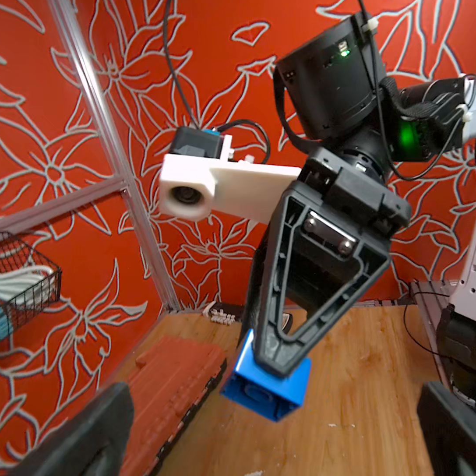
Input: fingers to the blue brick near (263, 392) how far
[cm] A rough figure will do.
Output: 4 cm
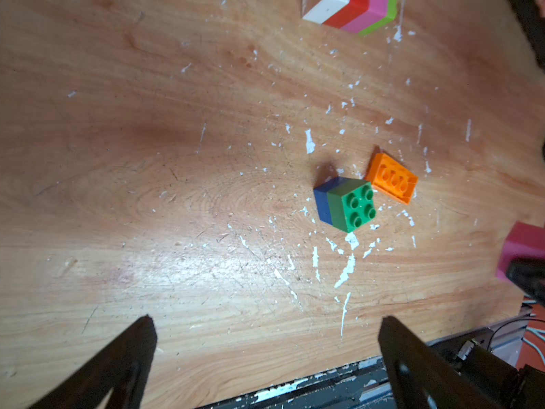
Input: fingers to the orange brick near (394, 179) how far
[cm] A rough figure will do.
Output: 21 cm
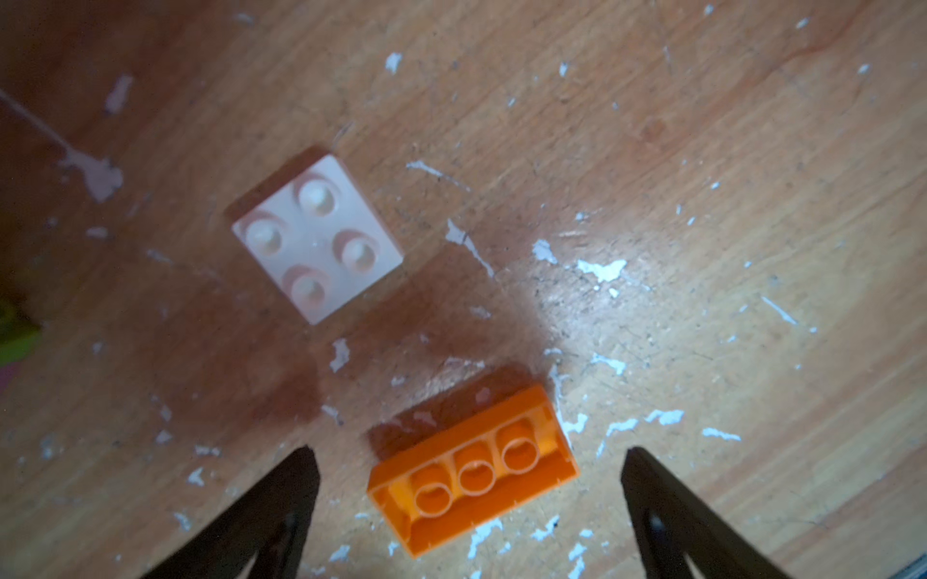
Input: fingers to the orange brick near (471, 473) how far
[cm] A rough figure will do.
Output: 2 cm
